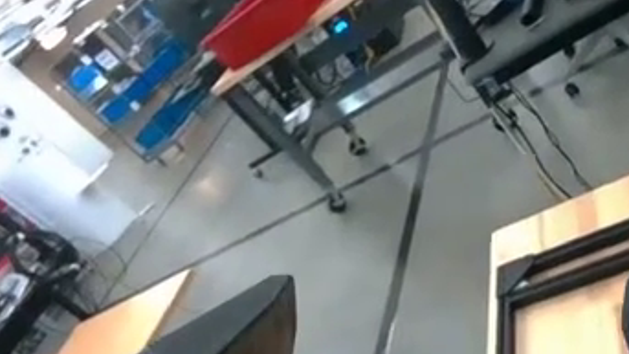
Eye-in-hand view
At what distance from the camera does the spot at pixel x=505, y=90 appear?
~116.0 cm

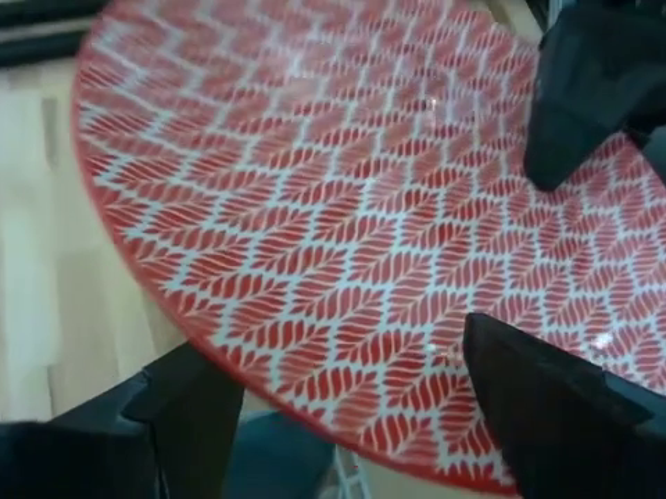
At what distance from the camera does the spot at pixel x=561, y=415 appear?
~7.3 cm

